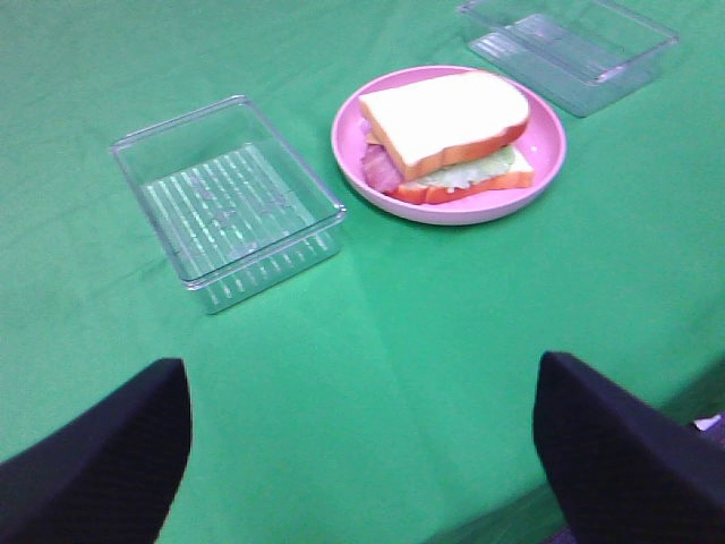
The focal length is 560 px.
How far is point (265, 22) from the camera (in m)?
0.717
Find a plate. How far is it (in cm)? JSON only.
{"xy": [542, 144], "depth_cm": 51.6}
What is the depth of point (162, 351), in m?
0.409
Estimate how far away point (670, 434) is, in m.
0.085
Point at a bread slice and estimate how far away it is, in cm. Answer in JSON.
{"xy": [442, 121], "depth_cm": 48.1}
